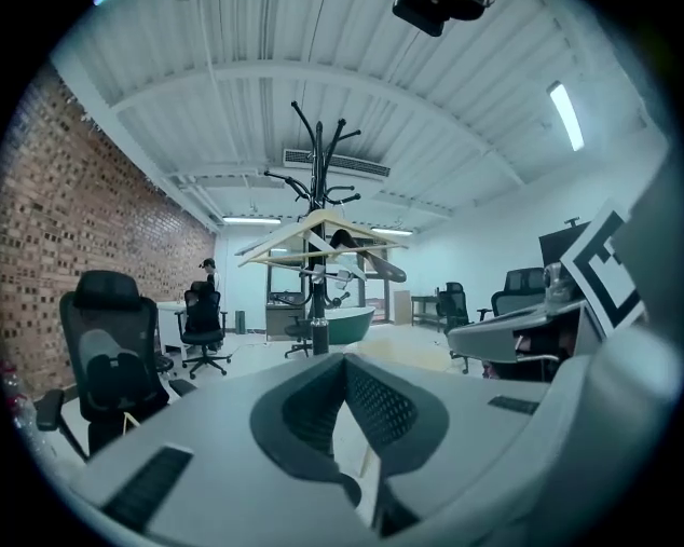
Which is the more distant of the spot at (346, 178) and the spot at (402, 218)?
the spot at (402, 218)
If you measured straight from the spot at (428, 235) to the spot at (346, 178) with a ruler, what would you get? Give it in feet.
13.7 ft
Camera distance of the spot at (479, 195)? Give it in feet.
11.1 ft
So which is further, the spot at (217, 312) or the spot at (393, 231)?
the spot at (393, 231)
